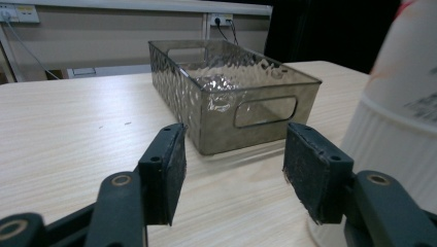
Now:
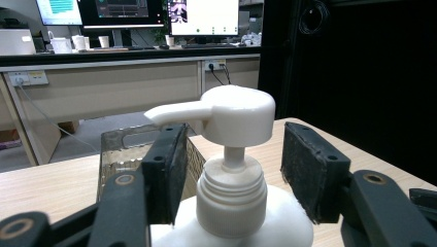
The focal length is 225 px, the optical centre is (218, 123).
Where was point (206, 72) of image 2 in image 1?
[212, 27]
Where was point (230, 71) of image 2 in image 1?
[237, 29]
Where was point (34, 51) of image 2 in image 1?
out of view
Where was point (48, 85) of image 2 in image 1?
[40, 25]
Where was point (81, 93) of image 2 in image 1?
[78, 37]
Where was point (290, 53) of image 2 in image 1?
[304, 8]
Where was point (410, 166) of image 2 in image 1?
hidden
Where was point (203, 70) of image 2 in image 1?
[209, 24]
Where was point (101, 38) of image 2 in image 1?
out of view
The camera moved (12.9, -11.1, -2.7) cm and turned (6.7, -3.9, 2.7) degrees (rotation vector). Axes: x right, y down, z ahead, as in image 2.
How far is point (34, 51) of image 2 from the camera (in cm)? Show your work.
Match in image 1: out of view, so can't triangulate
Depth by eye ~ 135.1 cm
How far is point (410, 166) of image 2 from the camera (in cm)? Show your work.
Match in image 1: hidden, so can't triangulate
Depth by eye ~ 101.2 cm
